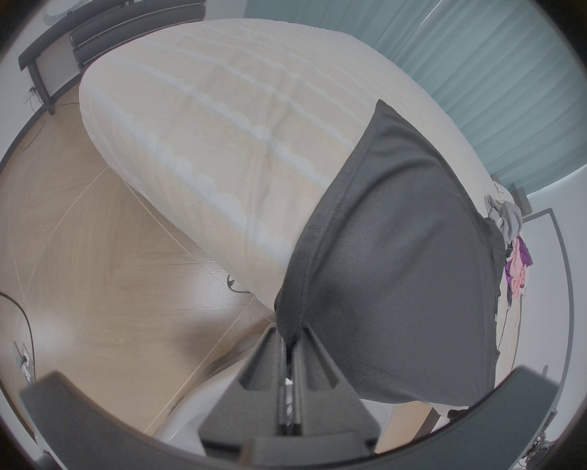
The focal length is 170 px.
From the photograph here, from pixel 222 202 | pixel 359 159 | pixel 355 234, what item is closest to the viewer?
pixel 222 202

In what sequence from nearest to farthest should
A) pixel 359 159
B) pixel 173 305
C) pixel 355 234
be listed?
pixel 355 234 < pixel 359 159 < pixel 173 305

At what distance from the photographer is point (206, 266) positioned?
1.595 feet

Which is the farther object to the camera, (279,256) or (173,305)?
(173,305)

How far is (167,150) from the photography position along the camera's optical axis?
0.123 meters

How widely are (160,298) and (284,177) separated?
53.0 centimetres

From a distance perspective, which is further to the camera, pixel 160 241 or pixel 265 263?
pixel 160 241

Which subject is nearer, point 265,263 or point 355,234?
point 265,263

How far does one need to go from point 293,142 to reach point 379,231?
0.126 m

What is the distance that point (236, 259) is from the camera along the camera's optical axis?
13.8 cm

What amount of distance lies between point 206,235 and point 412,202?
23.3 cm

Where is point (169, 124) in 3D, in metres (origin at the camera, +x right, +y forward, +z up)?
(-0.123, 0.125, 0.111)

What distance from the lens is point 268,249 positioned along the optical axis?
13.1cm

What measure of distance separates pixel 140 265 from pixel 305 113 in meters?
0.597

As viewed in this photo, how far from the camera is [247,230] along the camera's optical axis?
0.129 metres

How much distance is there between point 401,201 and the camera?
17.7cm

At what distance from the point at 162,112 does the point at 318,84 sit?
0.234m

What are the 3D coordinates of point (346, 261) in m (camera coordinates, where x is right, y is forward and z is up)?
(0.047, 0.143, -0.023)

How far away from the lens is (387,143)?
194 mm

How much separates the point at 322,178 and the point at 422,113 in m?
0.555

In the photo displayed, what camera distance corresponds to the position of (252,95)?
0.544ft

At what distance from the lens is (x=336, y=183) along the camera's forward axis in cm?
15.7

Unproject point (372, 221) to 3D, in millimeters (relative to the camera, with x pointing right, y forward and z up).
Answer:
(80, 161, 14)
